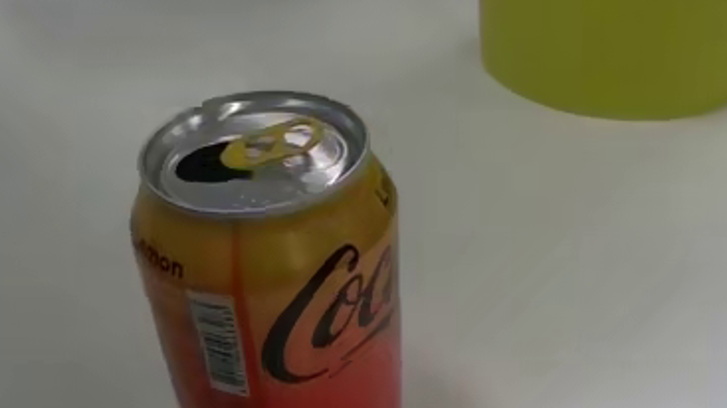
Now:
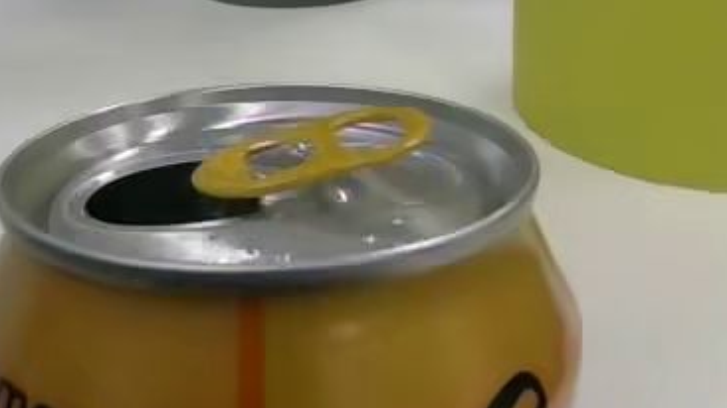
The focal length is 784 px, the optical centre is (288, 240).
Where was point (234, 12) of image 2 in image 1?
out of view
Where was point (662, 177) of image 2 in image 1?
[579, 108]
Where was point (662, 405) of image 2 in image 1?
[541, 256]
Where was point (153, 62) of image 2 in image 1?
[202, 29]
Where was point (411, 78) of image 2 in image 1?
[404, 36]
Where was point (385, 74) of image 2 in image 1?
[384, 33]
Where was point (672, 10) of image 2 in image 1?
out of view
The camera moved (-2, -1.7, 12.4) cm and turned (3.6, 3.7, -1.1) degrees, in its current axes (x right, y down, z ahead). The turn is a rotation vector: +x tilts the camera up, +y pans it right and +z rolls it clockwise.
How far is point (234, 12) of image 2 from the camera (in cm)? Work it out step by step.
Same point in image 1: out of view, so can't triangulate
Estimated depth ≈ 53.7 cm
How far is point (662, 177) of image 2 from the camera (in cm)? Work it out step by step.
Same point in image 1: (579, 108)
Lens distortion: small
With the camera's turn undone = (579, 108) rotated by (-3.6, -3.7, 1.1) degrees = (522, 165)
Parallax in x = 522 - 662 = -140 px
Pixels from centre = 522 - 288 = 234 px
Depth = (focal length * move right - pixels from centre * move ahead) / parallax = (784 * (-2) - 234 * 12.4) / (-140) = (-1568 - 2901.6) / (-140) = -4469.6 / (-140) = 31.9 cm
